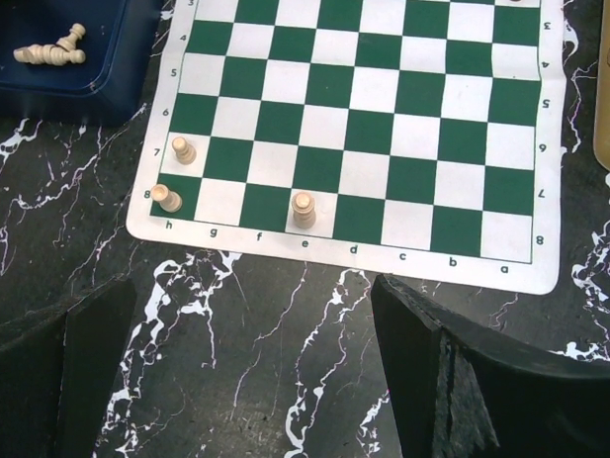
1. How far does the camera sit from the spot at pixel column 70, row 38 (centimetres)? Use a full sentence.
From where the picture was taken, the spot at pixel column 70, row 38 is about 36.5 cm away.
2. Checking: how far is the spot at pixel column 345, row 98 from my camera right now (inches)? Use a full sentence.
The spot at pixel column 345, row 98 appears at a camera distance of 14.2 in.
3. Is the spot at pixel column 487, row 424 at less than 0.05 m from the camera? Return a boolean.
false
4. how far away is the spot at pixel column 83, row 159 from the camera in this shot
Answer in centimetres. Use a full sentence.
The spot at pixel column 83, row 159 has a depth from the camera of 35.3 cm.
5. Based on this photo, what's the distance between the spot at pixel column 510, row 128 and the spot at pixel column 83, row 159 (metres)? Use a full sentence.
Taking depth into account, the spot at pixel column 510, row 128 and the spot at pixel column 83, row 159 are 0.353 m apart.
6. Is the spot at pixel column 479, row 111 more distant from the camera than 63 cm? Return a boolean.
false
